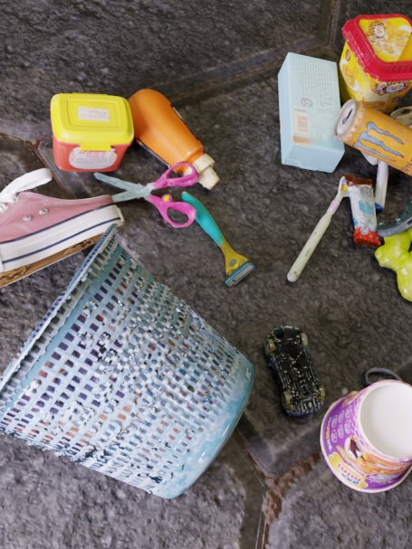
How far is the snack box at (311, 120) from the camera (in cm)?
115.3
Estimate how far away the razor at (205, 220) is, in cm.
99.7
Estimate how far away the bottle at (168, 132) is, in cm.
103.8
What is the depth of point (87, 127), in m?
0.946
